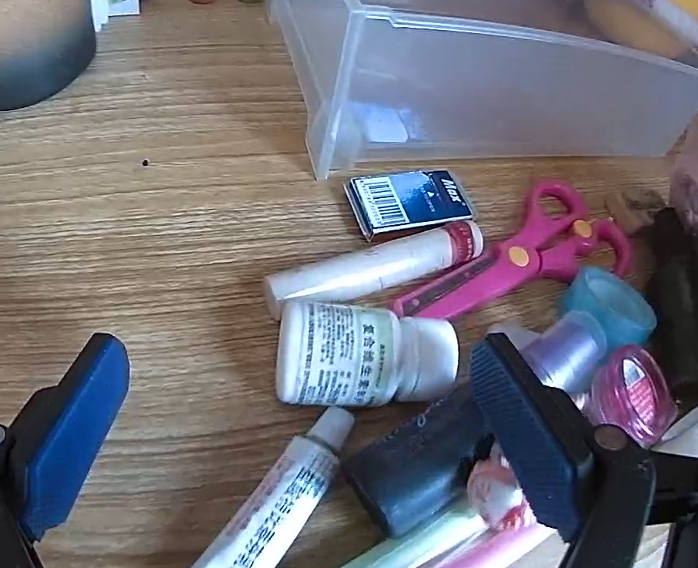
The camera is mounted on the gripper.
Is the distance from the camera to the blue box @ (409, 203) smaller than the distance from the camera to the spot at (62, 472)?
no
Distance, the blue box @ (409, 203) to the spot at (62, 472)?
154 millimeters or so.
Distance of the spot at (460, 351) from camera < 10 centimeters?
no
